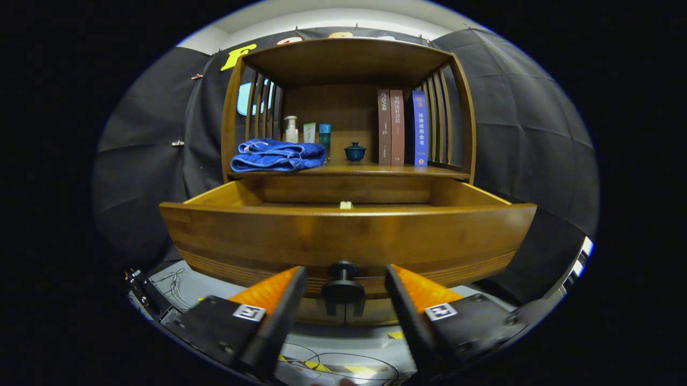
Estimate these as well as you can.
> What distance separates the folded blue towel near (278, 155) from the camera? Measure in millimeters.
The depth is 315 mm.
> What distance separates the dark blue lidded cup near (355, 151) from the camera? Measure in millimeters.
The depth is 520 mm.
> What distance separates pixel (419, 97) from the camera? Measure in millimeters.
The depth is 395 mm.
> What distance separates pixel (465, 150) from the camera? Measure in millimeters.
The depth is 308 mm.
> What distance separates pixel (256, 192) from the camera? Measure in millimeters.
The depth is 420 mm.
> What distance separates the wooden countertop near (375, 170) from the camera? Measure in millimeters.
The depth is 317 mm.
